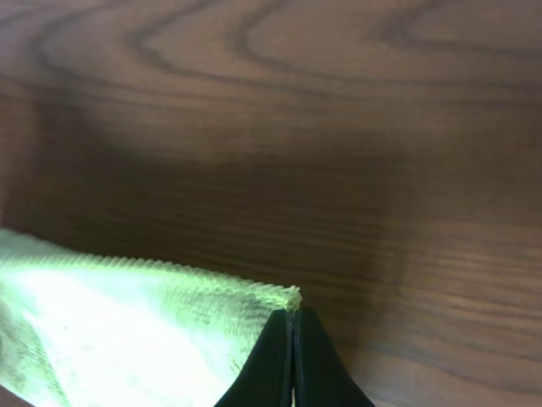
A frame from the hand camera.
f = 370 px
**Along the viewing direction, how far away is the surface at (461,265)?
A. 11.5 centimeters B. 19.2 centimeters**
B

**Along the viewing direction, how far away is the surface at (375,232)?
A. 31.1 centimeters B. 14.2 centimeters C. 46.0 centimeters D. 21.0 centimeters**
D

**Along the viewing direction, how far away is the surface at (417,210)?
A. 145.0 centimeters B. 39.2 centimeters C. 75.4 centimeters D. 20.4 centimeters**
D

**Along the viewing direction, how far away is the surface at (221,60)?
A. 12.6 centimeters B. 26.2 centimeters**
B

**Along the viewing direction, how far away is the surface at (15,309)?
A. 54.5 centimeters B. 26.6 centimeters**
B

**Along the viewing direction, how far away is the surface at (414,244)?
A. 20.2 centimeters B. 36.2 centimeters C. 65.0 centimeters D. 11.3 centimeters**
A

